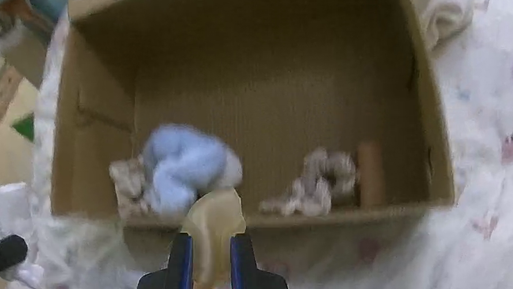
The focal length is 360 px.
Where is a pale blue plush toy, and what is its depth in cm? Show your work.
Location: (187, 162)
Opposite edges: (150, 182), (223, 142)
Apparent size = √((223 − 150)² + (182 − 142)²) = 83 px
Physical size ≈ 6.4 cm
Depth = focal length × physical size / apparent size = 360 × 6.4 / 83 = 27.8 cm
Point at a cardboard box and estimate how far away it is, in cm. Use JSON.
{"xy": [290, 50], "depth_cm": 30.8}
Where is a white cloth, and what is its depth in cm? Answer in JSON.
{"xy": [492, 274], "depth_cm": 16.6}
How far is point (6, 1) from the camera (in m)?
0.519
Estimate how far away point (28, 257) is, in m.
0.214
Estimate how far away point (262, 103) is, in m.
0.312
